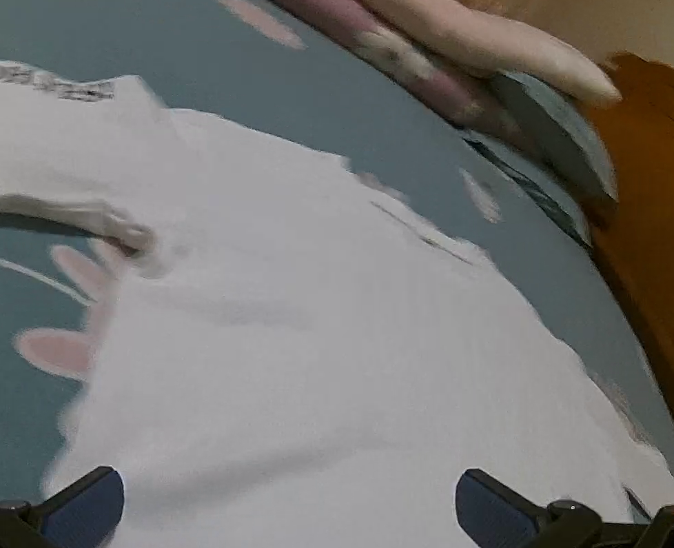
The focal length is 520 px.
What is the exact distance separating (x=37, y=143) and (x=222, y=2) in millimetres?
515

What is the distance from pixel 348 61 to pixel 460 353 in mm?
634

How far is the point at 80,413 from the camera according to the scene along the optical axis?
0.15 m

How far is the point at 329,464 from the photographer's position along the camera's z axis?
20.9cm

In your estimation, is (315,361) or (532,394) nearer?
(315,361)

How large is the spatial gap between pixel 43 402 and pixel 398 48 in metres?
0.96

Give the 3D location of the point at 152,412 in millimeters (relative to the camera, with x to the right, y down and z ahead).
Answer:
(-66, 49, 171)

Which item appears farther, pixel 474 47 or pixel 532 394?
pixel 474 47

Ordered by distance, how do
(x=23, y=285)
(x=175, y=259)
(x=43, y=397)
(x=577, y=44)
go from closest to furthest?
(x=43, y=397)
(x=23, y=285)
(x=175, y=259)
(x=577, y=44)

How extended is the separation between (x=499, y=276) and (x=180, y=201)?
0.37 meters

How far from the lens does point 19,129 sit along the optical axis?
0.719 ft

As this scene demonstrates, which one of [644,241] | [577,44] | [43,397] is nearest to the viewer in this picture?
[43,397]

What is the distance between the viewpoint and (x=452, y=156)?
2.641 ft

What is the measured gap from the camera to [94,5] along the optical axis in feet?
1.29

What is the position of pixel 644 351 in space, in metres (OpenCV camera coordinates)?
(0.631, 0.132, 0.908)

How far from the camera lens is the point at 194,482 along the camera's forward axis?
163 millimetres

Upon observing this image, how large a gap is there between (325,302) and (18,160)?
0.590ft

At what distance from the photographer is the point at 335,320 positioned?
28.4cm

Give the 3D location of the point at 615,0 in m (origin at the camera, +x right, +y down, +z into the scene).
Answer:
(1.222, -1.232, 1.768)

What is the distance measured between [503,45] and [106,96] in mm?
882

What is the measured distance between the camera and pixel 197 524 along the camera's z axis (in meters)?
0.15

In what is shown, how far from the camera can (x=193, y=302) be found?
0.727 feet

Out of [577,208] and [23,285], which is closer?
[23,285]
